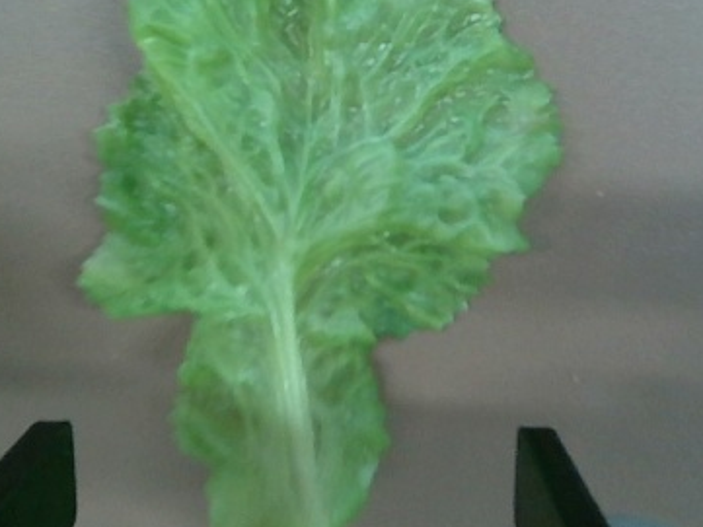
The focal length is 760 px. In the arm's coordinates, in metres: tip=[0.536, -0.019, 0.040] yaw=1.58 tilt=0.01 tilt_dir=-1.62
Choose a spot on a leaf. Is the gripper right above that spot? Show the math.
Leaf: pixel (318, 216)
Going straight down, the gripper lands at: (307, 402)
Gap right in the image ≈ 0.003 m
Gap up in the image ≈ 0.046 m
Image right, in the arm's axes = (cos(yaw), sin(yaw)) = (cos(1.58), sin(1.58)) = (-0.009, 1.000)
Image up, in the arm's axes = (-sin(yaw), cos(yaw)) = (-1.000, -0.009)
Move = gap right * image right + gap up * image up = 0.003 * (-0.009, 1.000) + 0.046 * (-1.000, -0.009) = (-0.046, 0.003) m
New position = tip + move = (0.536, -0.019) + (-0.046, 0.003) = (0.490, -0.016) m
Length of the move = sqrt((-0.046)^2 + 0.003^2) = 0.046 m
Lined up (within 0.02 m)? 0.046 >= 0.02, so no
